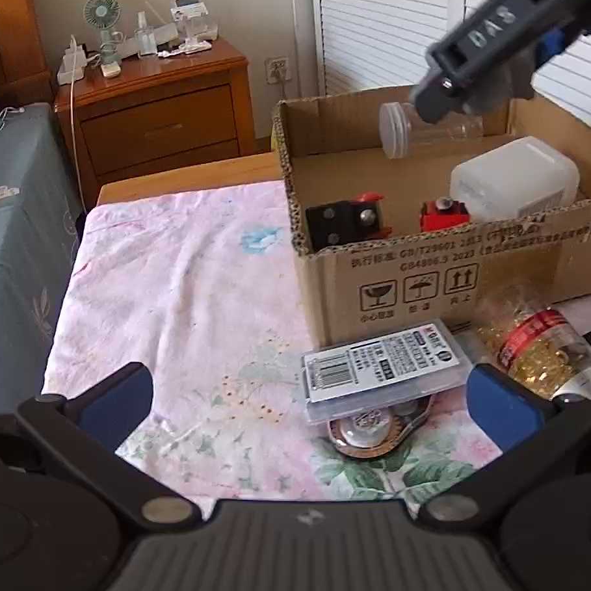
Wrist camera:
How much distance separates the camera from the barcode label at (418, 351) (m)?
0.249 m
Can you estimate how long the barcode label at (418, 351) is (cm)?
7.8 cm
